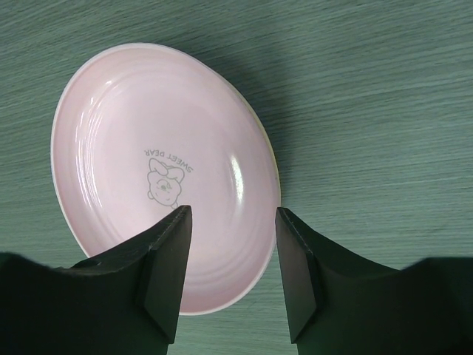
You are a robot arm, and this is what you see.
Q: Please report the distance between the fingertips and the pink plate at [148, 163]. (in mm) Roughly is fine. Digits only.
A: 115
